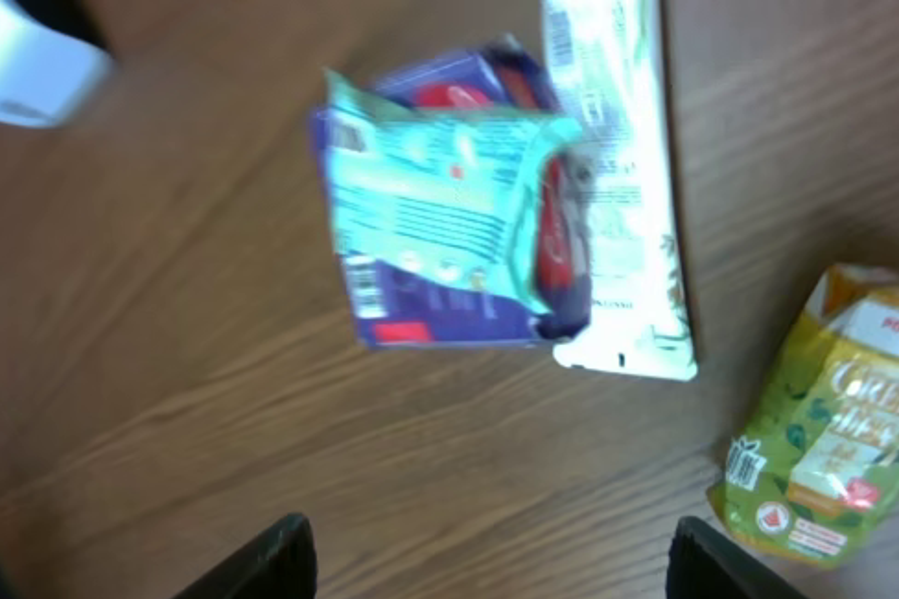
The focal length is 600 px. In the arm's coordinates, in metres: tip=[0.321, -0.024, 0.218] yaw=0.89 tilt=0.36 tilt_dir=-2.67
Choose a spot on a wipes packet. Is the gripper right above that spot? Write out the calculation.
Wipes packet: at (885, 347)
Going straight down, the gripper lands at: (633, 285)
Offset right in the image ≈ 0.102 m
Offset up in the image ≈ -0.013 m
Image right, in the arm's axes = (cos(yaw), sin(yaw)) = (cos(0.89), sin(0.89)) = (0.629, 0.777)
Image up, in the arm's axes = (-sin(yaw), cos(yaw)) = (-0.777, 0.629)
Move = offset right × image right + offset up × image up = 0.102 × (0.629, 0.777) + (-0.013) × (-0.777, 0.629) = (0.074, 0.071) m
Goal = tip + move = (0.321, -0.024) + (0.074, 0.071) = (0.395, 0.047) m
Length of the move = √(0.074² + 0.071²) = 0.103 m
Lined up (within 0.02 m)? 0.103 ≥ 0.02, so no
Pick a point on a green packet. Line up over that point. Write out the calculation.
Green packet: at (433, 172)
Going straight down, the gripper lands at: (633, 285)
Offset right in the image ≈ -0.077 m
Offset up in the image ≈ 0.054 m
Image right, in the arm's axes = (cos(yaw), sin(yaw)) = (cos(0.89), sin(0.89)) = (0.629, 0.777)
Image up, in the arm's axes = (-sin(yaw), cos(yaw)) = (-0.777, 0.629)
Move = offset right × image right + offset up × image up = -0.077 × (0.629, 0.777) + 0.054 × (-0.777, 0.629) = (-0.090, -0.026) m
Goal = tip + move = (0.321, -0.024) + (-0.090, -0.026) = (0.231, -0.050) m
Length of the move = √((-0.090)² + (-0.026)²) = 0.094 m
Already lined up (within 0.02 m)? 0.094 ≥ 0.02, so no
